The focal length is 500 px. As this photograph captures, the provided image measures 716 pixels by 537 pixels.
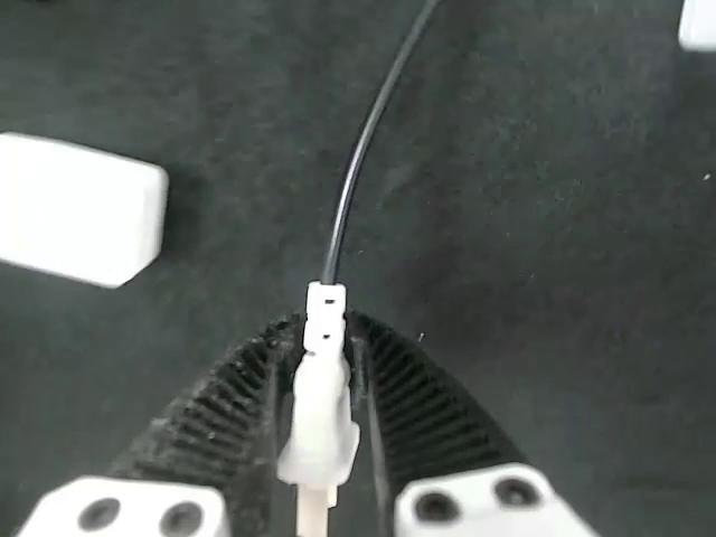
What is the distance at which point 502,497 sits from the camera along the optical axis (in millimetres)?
77

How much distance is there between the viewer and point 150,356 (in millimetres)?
180

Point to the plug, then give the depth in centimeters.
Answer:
[320, 391], 11.5 centimeters

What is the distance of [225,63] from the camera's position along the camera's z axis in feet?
0.461

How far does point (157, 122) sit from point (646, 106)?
0.458 ft

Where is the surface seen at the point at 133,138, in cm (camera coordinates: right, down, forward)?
(-6.9, -3.9, 15.0)

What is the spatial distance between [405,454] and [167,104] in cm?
11.8

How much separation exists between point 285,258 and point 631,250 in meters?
0.109

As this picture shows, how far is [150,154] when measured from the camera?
0.497 feet

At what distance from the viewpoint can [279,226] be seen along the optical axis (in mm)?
159

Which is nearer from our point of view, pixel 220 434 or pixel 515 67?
pixel 220 434

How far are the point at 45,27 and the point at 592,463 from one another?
23.0 centimetres

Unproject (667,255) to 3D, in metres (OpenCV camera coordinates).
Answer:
(0.094, -0.004, 0.159)

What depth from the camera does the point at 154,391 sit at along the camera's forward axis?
187 millimetres

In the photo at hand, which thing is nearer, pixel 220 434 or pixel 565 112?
pixel 220 434

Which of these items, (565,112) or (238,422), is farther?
(565,112)

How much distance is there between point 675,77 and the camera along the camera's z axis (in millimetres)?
139

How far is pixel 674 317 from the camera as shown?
16.7 centimetres

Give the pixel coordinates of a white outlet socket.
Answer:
[78,223]
